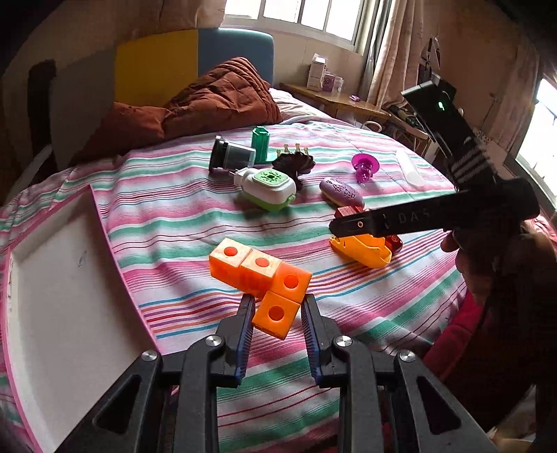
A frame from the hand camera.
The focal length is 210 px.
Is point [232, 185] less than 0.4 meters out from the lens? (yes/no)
yes
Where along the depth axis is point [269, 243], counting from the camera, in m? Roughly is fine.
0.23
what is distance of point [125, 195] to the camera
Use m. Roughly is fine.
0.24
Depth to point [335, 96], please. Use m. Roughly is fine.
0.96
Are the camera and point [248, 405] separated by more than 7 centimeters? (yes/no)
yes
